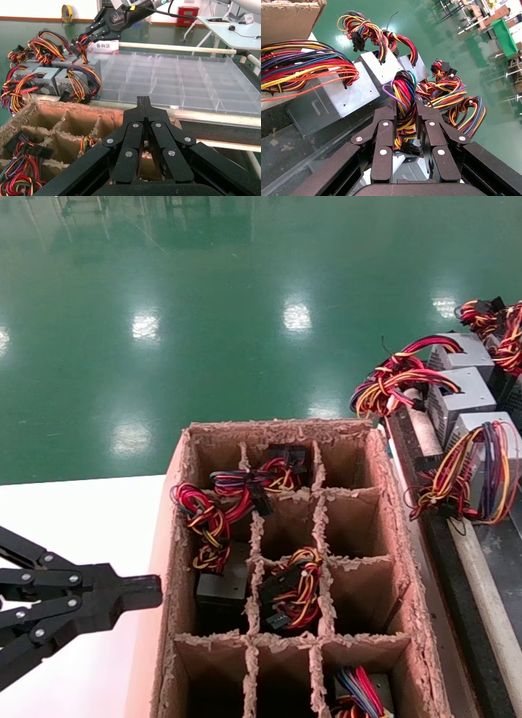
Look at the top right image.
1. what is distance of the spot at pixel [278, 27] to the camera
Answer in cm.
27.1
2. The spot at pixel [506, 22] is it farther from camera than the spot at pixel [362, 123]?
yep
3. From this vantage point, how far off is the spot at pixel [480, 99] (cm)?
31.4
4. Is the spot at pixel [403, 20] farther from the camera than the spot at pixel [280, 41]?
yep
